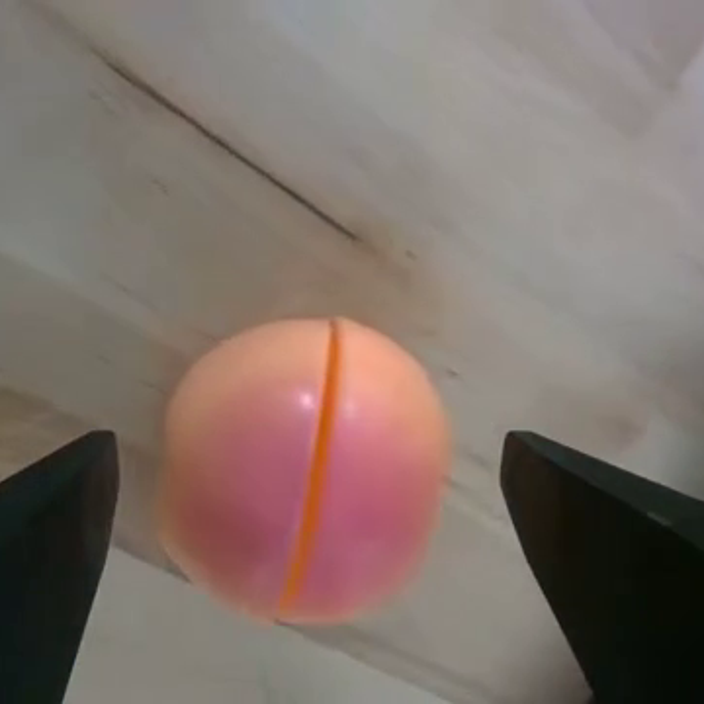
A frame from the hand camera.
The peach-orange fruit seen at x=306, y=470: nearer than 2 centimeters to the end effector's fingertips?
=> Yes.
